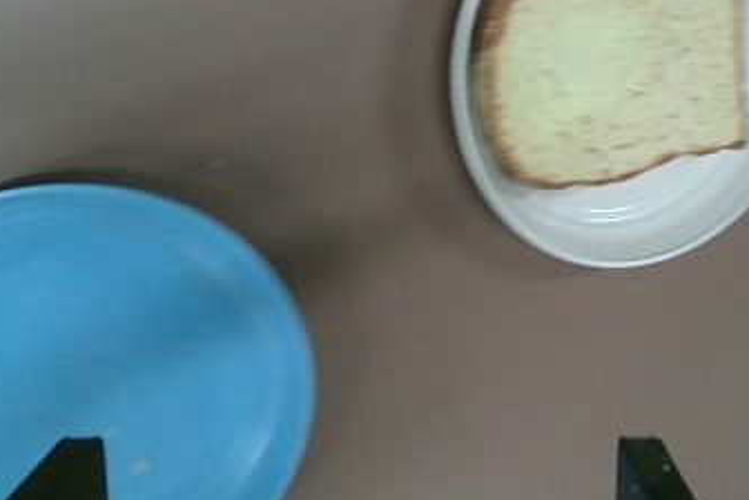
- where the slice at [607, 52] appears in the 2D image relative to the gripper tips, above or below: Above.
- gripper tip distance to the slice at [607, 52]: 0.267 metres.
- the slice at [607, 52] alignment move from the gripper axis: Right 0.095 metres / up 0.076 metres.
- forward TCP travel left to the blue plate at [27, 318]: 0.177 metres.
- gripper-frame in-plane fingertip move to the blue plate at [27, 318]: Left 0.147 metres / down 0.029 metres.
